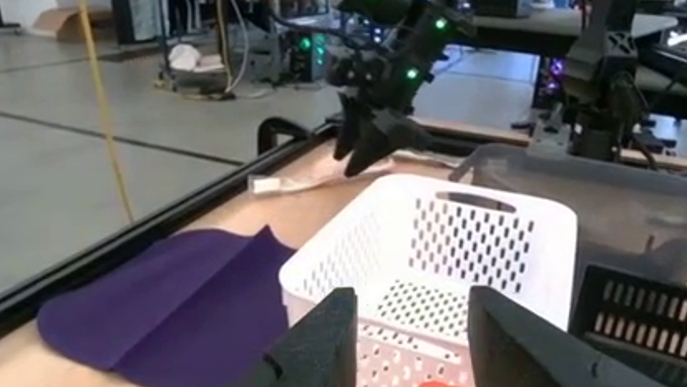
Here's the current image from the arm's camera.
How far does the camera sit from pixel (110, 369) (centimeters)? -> Pixel (110, 369) sits about 33 cm away.
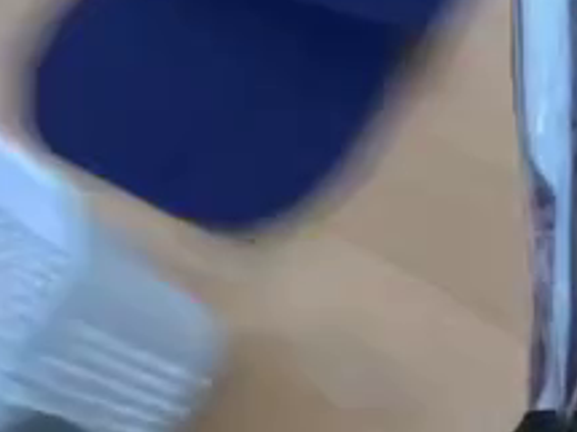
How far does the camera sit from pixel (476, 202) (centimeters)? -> Pixel (476, 202) sits about 28 cm away.
